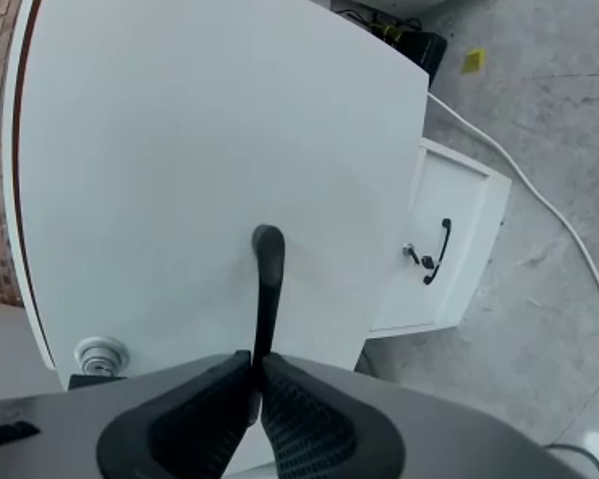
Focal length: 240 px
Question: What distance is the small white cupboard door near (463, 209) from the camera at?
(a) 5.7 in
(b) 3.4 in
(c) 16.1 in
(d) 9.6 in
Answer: (c)

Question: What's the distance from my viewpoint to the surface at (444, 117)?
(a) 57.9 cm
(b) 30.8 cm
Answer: (a)

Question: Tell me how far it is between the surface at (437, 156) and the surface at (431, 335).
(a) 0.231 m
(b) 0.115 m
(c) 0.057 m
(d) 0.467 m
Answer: (d)

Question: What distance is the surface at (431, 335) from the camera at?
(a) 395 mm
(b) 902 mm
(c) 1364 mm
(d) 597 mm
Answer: (d)

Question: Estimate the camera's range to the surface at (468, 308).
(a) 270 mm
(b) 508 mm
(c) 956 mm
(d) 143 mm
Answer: (b)

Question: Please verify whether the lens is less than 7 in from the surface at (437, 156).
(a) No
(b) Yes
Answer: (a)

